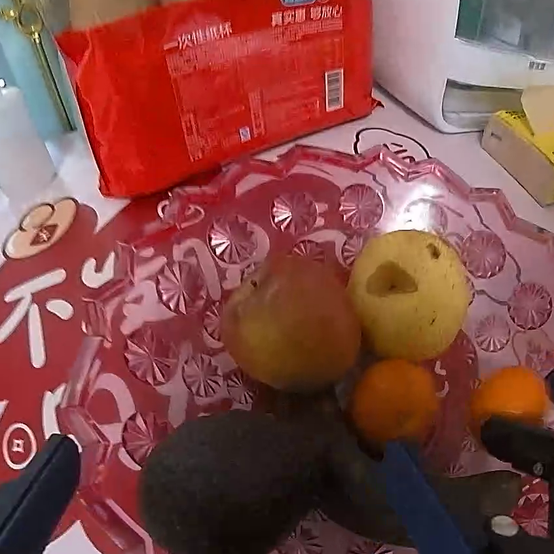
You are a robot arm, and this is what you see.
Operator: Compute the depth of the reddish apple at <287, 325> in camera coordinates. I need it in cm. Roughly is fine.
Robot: 17 centimeters or so.
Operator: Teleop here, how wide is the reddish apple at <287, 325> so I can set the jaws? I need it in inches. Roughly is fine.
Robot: Best guess: 3 inches.
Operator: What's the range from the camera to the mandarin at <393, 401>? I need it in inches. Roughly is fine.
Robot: The depth is 7 inches.
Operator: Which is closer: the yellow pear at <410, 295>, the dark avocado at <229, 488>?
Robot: Going with the dark avocado.
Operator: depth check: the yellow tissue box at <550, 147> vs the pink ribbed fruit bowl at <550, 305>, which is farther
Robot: Probably the yellow tissue box.
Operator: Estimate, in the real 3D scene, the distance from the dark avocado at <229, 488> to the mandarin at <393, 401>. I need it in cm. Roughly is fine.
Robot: The distance is about 9 centimeters.
